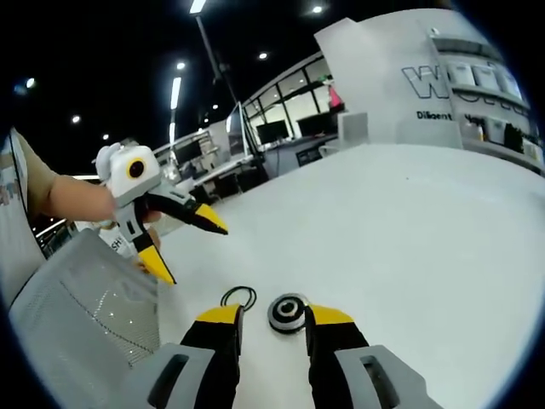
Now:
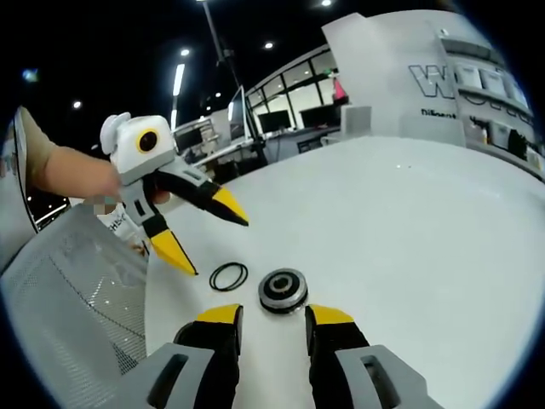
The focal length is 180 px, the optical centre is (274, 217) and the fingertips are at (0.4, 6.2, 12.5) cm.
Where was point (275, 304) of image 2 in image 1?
[283, 326]
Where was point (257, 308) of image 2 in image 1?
[267, 329]
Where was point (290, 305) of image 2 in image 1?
[297, 327]
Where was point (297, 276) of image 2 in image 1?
[302, 300]
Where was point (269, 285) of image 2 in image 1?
[277, 310]
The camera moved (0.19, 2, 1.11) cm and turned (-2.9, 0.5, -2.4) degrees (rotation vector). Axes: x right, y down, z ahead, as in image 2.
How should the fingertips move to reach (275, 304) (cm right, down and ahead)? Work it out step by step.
Match in image 1: (283, 326)
Lens distortion: too large to triangulate
Depth ≈ 13.1 cm
Right of the camera ≈ 0.1 cm
Down from the camera ≈ 6.9 cm
Offset = (right, down, depth) - fingertips = (0.1, 6.9, 13.1) - (0.4, 6.2, 12.5) = (-0.3, 0.7, 0.6) cm
Is that point where the fingertips would close? maybe
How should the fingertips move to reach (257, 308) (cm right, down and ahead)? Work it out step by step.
Match in image 1: (267, 329)
Lens distortion: too large to triangulate
Depth ≈ 14.9 cm
Right of the camera ≈ -1.5 cm
Down from the camera ≈ 8.4 cm
Offset = (right, down, depth) - fingertips = (-1.5, 8.4, 14.9) - (0.4, 6.2, 12.5) = (-1.9, 2.2, 2.4) cm
Is that point where the fingertips would close? no
